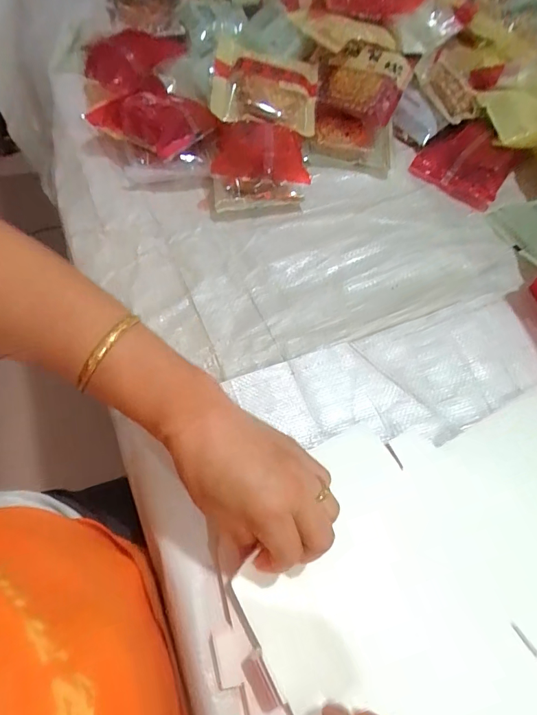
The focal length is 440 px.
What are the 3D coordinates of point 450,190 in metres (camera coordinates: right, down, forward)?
(0.217, -0.200, 0.532)

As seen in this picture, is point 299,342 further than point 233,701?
Yes

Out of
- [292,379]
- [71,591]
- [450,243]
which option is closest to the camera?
[71,591]

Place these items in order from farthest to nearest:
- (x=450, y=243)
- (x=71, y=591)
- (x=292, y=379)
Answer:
(x=450, y=243) > (x=292, y=379) > (x=71, y=591)

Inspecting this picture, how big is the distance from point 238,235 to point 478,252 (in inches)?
10.66

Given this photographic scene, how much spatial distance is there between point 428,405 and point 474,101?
393 mm

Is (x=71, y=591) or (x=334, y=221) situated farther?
(x=334, y=221)

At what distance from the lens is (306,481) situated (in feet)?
0.999

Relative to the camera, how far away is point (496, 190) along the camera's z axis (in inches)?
20.59

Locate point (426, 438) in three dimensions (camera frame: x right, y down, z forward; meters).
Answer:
(0.142, 0.072, 0.398)

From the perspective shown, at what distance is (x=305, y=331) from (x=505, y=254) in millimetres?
245

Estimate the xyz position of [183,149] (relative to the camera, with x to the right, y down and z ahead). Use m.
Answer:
(-0.099, -0.241, 0.516)

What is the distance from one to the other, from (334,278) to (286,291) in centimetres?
5.4

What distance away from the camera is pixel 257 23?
0.551 m

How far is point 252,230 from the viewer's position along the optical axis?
1.685 ft

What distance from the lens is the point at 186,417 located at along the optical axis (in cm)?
28.7

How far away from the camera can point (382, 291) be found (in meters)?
0.473

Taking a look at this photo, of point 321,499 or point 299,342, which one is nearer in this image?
point 321,499

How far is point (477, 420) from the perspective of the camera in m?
0.406

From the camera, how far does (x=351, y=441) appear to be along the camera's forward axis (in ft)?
1.282

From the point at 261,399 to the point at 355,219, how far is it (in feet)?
0.817

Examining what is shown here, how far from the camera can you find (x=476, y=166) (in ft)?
1.728

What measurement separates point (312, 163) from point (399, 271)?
0.177 meters
